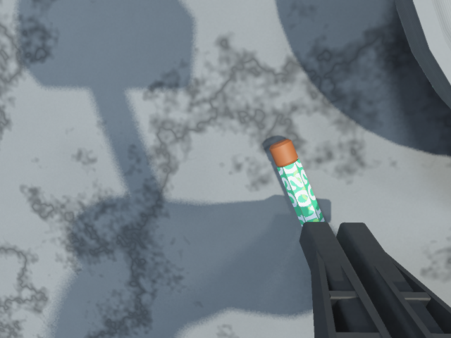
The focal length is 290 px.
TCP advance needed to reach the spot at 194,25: 0.05 m.
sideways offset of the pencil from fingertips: Left 0.01 m.
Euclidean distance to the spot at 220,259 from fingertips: 0.05 m.
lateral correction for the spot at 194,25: Left.
